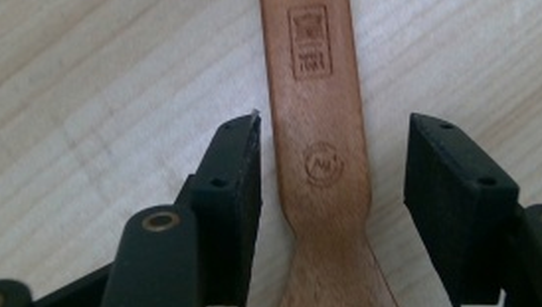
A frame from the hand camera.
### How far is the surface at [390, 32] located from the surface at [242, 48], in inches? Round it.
2

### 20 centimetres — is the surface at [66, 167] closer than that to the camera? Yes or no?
yes

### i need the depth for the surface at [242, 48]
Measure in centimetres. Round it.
13

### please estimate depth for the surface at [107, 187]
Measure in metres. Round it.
0.14

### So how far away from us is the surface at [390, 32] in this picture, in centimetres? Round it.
12

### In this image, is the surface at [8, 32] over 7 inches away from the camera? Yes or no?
no

